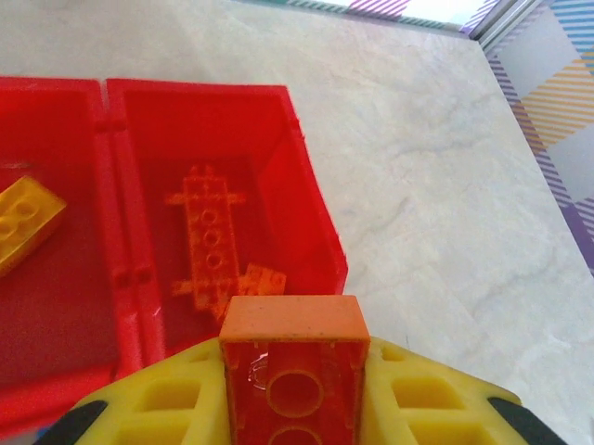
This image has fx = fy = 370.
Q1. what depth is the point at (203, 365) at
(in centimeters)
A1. 7.6 centimeters

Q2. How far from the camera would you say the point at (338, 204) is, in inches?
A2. 13.3 inches

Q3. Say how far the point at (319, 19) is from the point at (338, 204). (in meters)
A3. 0.245 meters

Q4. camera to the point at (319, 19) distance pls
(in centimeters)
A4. 43.1 centimeters

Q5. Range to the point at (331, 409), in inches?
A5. 3.3 inches

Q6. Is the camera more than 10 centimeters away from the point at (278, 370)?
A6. no

